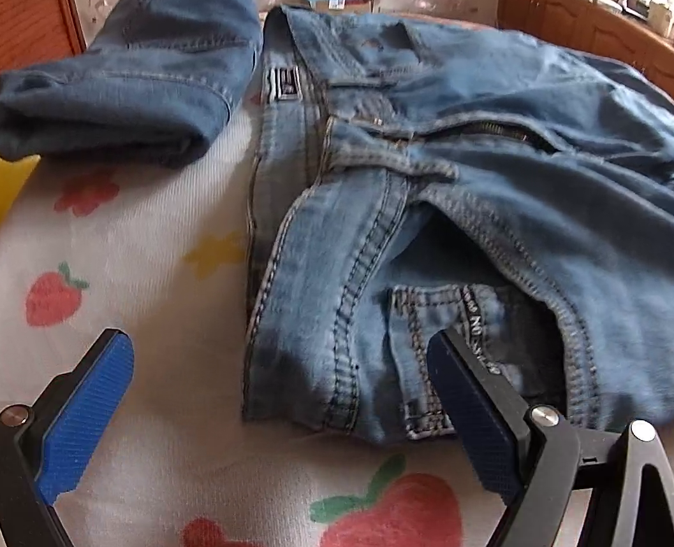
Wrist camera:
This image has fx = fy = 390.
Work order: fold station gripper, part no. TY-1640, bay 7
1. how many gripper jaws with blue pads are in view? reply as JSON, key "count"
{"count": 2}
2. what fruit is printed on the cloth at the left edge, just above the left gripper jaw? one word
Strawberry
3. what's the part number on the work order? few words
Part no. TY-1640
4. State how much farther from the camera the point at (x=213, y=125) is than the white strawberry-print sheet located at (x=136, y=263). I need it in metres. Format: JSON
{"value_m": 0.028}
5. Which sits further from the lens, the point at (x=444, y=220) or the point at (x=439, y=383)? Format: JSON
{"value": "point at (x=444, y=220)"}
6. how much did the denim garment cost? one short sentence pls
Can't tell the price from a photo.
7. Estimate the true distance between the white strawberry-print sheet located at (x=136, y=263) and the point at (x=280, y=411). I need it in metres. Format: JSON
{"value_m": 0.101}
